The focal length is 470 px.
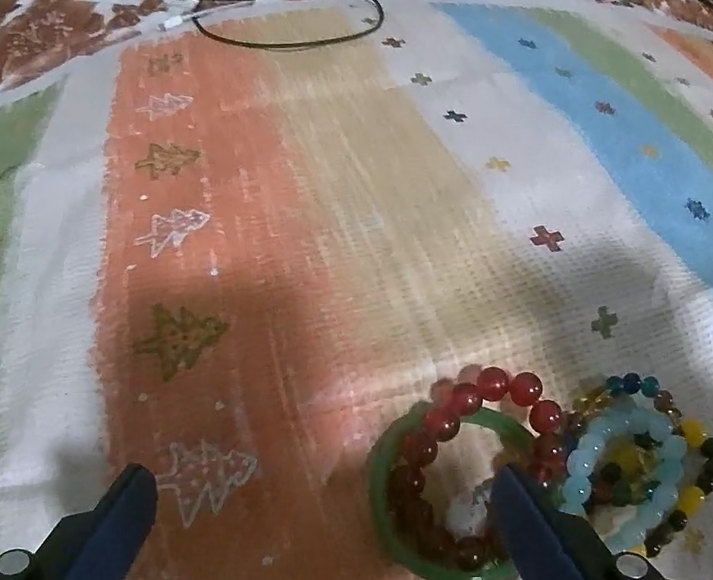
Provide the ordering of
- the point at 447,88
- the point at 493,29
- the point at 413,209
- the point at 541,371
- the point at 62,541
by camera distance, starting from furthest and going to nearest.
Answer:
1. the point at 493,29
2. the point at 447,88
3. the point at 413,209
4. the point at 541,371
5. the point at 62,541

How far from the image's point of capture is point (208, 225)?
0.235 metres

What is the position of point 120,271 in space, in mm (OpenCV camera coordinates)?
(-119, -12, 217)

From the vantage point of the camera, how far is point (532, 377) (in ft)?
0.562

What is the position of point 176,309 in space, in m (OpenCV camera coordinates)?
(-0.083, 0.008, 0.204)

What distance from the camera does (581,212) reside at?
247 millimetres

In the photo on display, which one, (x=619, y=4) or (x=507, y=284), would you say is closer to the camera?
(x=507, y=284)

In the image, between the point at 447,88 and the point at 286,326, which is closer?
the point at 286,326

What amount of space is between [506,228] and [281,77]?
0.203 metres

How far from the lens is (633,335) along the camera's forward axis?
7.83 inches

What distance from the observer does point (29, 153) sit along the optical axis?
28.8 cm

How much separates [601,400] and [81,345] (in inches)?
9.38

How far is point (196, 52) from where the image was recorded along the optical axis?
357 mm

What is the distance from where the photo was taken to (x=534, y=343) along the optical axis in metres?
0.197

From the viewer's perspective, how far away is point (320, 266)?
0.722 feet

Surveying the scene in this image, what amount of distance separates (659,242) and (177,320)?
26.8 cm

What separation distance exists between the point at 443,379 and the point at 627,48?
1.611 feet

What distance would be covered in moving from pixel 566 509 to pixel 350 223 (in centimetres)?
16.6

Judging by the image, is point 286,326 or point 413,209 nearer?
point 286,326

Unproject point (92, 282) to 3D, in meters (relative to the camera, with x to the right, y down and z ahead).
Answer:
(-0.135, -0.007, 0.213)

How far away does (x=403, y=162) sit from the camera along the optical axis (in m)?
0.266

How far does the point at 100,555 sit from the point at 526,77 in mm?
403

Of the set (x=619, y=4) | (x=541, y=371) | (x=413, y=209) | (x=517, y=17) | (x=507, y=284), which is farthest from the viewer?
(x=619, y=4)
